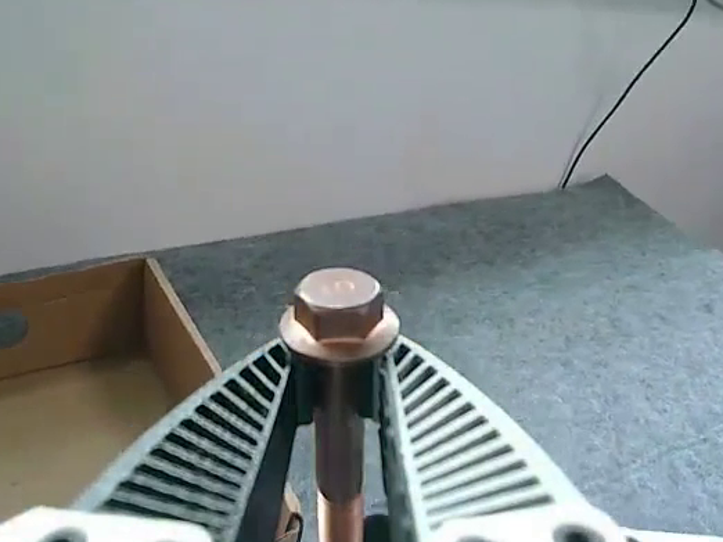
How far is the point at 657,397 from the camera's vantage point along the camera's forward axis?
0.45 m

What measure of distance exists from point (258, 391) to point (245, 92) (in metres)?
0.39

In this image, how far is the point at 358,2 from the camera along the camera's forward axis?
46.1 centimetres

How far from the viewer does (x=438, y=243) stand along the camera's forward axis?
1.841ft

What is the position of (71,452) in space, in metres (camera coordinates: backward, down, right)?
(-0.309, 0.089, -0.142)

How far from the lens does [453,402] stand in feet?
0.31

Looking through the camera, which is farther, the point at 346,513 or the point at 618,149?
the point at 618,149

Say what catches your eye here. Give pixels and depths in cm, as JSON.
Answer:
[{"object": "copper bolt", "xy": [338, 311], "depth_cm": 10.4}]

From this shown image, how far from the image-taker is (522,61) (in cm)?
58.2

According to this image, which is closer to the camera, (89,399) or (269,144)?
(89,399)

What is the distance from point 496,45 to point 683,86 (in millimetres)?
311

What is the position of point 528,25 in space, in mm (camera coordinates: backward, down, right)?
(-560, -220, 150)

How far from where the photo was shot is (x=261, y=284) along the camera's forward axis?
450 mm

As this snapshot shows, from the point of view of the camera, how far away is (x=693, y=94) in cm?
75.3

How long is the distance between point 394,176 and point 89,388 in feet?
1.10

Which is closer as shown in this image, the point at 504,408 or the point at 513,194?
the point at 504,408

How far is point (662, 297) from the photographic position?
0.57 meters

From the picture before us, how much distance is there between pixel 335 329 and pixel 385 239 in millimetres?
445
